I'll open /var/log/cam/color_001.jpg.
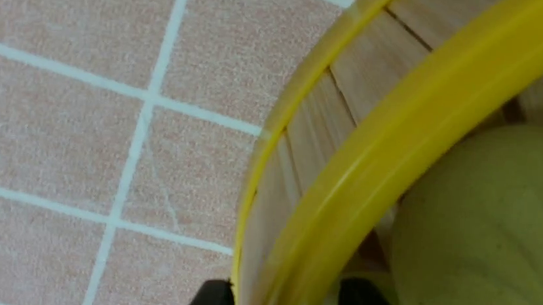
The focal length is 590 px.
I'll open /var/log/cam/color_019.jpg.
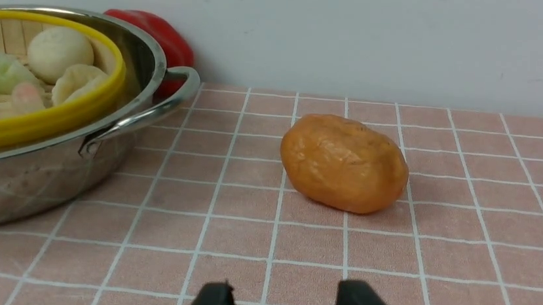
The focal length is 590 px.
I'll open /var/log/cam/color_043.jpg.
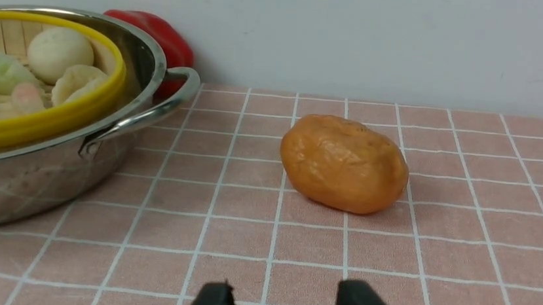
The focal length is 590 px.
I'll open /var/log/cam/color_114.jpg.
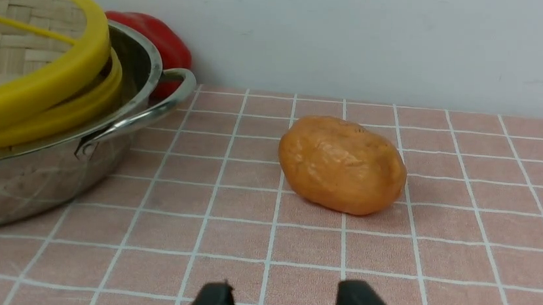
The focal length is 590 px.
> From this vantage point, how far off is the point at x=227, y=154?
50.0 centimeters
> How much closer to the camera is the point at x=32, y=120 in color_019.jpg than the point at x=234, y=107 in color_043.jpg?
19.9 centimeters
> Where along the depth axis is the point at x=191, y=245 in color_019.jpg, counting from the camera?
39.6 centimeters
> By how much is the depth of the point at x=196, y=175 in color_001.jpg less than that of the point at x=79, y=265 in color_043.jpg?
20.8 centimeters
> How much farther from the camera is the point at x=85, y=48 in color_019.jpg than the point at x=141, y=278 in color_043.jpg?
13.2 centimeters
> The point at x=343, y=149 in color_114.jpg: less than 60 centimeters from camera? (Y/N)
Y
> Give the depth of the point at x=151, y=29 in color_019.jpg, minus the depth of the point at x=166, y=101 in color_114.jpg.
17.3 centimeters
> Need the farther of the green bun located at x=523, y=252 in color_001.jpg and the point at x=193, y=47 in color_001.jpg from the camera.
the point at x=193, y=47 in color_001.jpg
